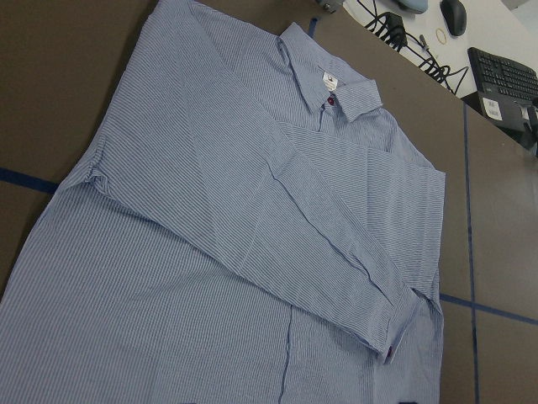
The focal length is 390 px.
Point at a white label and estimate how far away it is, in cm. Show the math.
Position in the image: (490, 104)
Opposite edges: (489, 99), (495, 119)
Size in the image = √((495 − 489)² + (119 − 99)²) = 21 px
True size ≈ 5.0 cm
Distance = focal length × true size / size in the image = 390 × 5.0 / 21 = 92.9 cm
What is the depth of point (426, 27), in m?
0.985
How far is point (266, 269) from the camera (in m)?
0.425
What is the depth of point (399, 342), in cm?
51.0
